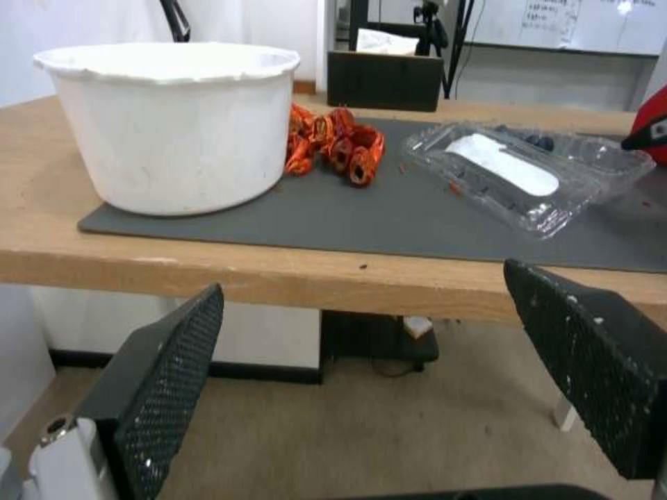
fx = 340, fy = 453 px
camera-to-pixel (550, 414) distance (m) = 1.148
the lid @ (500, 174) z distance from camera (m) = 0.337
measured depth of pixel (246, 470) (m) = 0.955
pixel (483, 462) camera range (m) = 1.007
camera range to pixel (577, 451) (m) = 1.054
3D dist the lid @ (500, 174) to pixel (228, 328) (m) = 0.965
